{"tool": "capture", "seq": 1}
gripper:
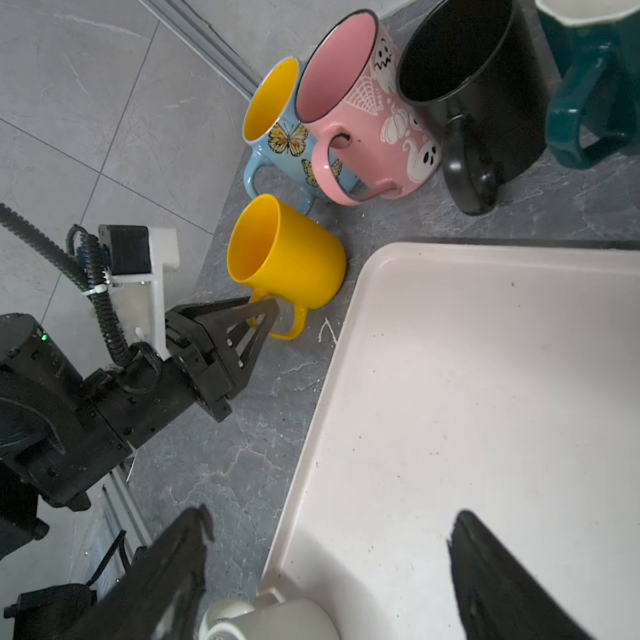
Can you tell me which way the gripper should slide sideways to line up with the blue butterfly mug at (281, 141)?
left
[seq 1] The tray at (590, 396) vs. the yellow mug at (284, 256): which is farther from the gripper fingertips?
the yellow mug
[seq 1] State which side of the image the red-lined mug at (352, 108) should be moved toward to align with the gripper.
left
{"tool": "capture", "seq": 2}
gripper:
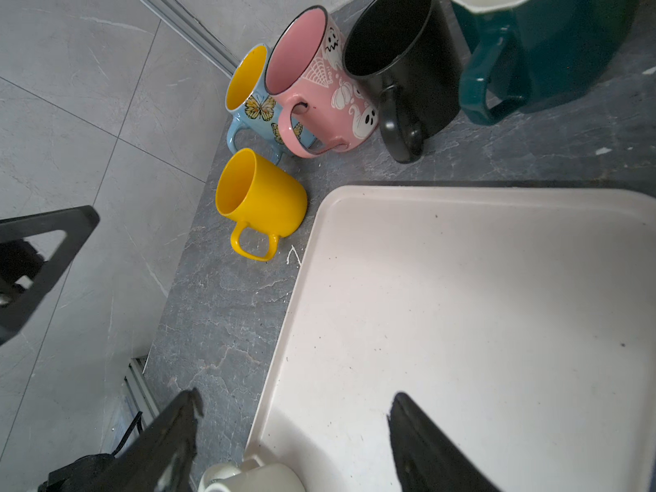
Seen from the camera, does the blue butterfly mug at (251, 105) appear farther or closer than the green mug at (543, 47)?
farther
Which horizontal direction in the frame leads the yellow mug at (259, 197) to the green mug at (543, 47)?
right
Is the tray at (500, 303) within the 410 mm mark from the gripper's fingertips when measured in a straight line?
yes
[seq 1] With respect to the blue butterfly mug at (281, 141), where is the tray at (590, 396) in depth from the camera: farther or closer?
closer
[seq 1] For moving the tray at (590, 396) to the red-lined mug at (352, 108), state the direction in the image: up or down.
up
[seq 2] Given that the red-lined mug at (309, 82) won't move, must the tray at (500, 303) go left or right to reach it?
left
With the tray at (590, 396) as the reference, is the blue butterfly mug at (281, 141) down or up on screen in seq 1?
up
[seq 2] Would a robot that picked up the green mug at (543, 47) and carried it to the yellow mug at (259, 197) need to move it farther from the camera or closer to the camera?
farther
